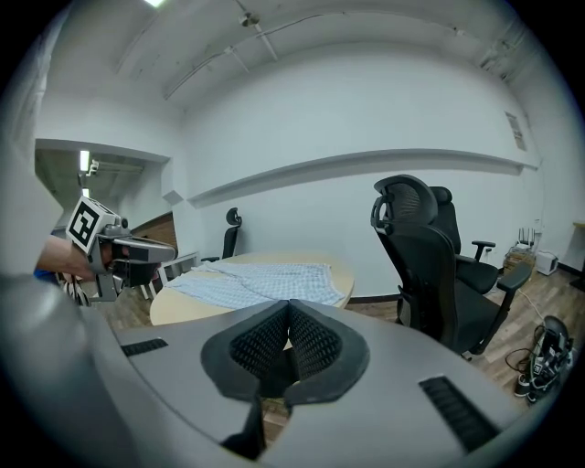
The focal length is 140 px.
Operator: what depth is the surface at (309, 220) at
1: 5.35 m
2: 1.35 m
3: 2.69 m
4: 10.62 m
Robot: 2: 1.35 m
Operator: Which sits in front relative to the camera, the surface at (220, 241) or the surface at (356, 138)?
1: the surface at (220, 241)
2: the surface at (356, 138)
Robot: 2: the surface at (356, 138)
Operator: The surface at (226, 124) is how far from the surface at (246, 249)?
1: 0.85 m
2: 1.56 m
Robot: 2: 1.56 m
